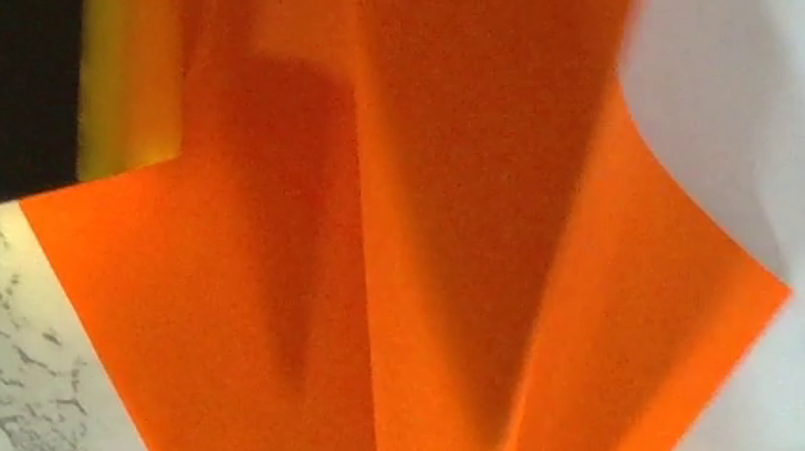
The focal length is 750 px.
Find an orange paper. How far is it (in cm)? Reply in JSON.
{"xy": [412, 310], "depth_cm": 10.4}
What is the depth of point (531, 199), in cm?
10.3
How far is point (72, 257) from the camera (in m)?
0.109
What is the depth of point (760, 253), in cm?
9.9
